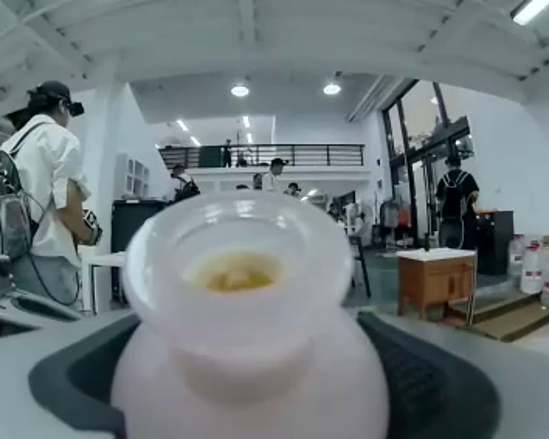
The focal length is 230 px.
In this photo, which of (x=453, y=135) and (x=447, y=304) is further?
(x=453, y=135)

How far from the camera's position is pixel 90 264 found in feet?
5.02

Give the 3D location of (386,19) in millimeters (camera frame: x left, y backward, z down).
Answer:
(-1071, -1606, -1796)

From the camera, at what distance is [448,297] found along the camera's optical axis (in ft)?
5.48

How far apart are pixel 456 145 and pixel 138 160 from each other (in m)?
6.34

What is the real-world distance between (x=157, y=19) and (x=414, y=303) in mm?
3326

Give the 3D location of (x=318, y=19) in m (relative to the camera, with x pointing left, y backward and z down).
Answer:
(-0.431, -1.667, -1.780)

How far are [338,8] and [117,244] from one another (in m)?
3.05

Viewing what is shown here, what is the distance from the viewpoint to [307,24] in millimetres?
1725

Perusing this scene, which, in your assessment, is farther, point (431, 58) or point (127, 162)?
point (127, 162)

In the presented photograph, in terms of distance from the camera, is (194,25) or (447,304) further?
(447,304)

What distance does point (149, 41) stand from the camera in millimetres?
1730

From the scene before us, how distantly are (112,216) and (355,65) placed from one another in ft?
9.67

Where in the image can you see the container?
[247, 383]

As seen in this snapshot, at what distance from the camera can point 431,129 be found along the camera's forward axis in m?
4.81

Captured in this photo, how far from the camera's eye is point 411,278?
1843 mm

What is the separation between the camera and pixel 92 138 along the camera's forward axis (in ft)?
5.96

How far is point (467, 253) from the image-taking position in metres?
1.74
